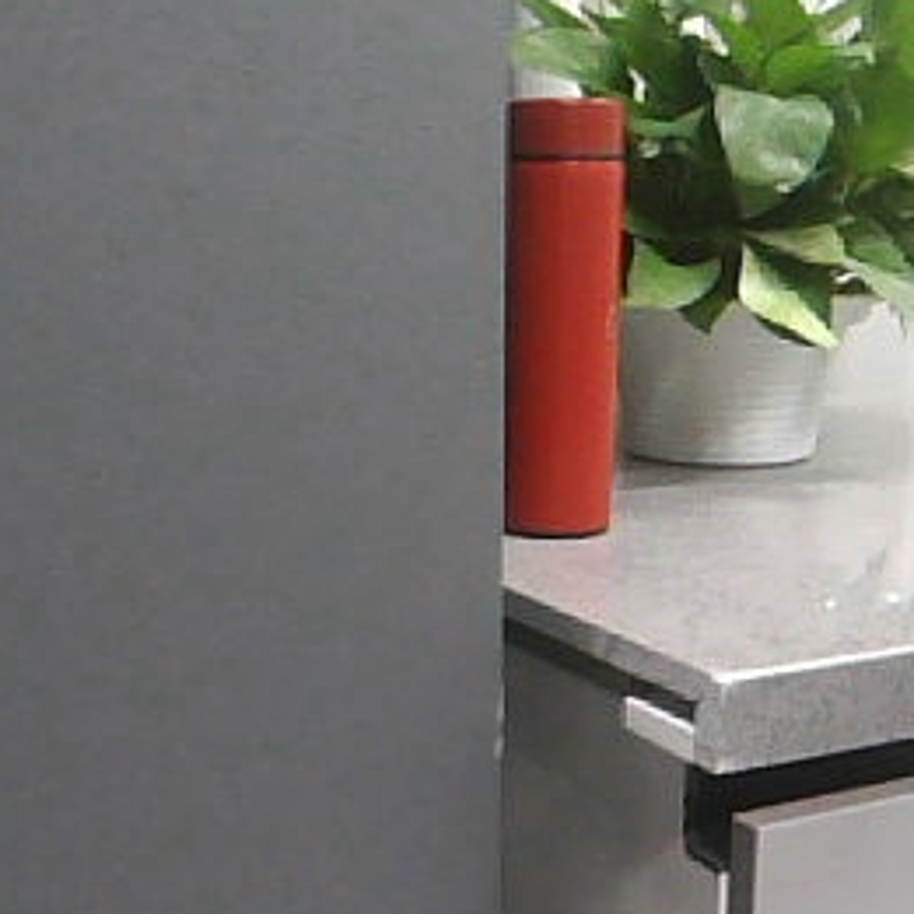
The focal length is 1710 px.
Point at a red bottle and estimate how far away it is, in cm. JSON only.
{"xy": [569, 141], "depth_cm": 84.1}
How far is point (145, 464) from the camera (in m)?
0.54
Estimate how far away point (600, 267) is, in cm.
86.9
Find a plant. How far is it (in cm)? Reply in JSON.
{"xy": [796, 148], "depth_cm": 98.9}
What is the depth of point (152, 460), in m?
0.55
